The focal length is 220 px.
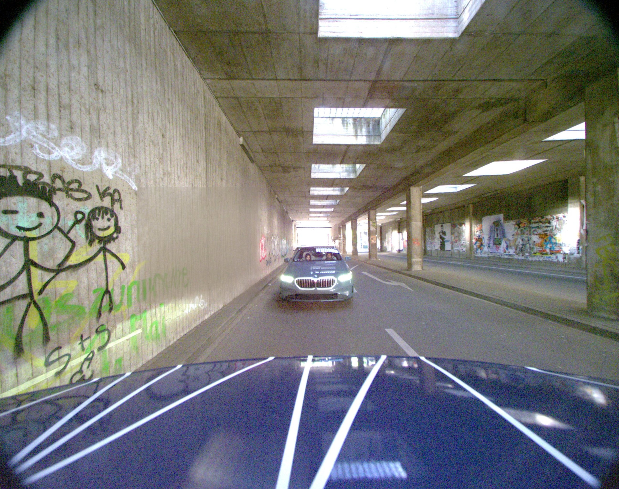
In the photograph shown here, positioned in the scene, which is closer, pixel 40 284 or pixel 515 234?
pixel 40 284

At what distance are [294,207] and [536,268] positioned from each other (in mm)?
16430

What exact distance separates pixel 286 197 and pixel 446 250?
1655cm

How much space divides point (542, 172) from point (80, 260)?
642 inches

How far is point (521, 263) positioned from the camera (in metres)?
13.7

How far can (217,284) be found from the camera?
16.6 feet

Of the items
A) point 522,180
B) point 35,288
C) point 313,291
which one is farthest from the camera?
point 522,180

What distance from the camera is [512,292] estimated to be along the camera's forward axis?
6313 millimetres

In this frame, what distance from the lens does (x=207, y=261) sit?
4544 millimetres

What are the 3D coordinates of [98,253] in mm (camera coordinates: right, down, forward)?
(-2156, 70, 2209)

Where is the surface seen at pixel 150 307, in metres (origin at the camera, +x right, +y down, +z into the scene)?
(-2.14, 0.81, 2.91)

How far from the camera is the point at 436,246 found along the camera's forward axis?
22.8 m

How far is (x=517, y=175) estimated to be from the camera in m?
10.9

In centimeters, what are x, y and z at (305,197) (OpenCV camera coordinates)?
(-36, -341, 1510)

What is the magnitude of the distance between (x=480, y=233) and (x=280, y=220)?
15.6 meters

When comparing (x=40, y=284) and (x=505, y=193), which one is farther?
(x=505, y=193)

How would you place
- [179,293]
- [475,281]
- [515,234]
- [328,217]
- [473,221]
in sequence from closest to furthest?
[179,293]
[475,281]
[515,234]
[473,221]
[328,217]

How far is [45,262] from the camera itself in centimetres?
176

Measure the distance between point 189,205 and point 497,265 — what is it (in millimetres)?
17434

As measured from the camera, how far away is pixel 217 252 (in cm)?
506

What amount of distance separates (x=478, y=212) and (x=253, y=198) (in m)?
17.6

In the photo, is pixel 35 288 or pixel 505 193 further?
pixel 505 193

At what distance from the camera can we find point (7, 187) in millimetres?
1547
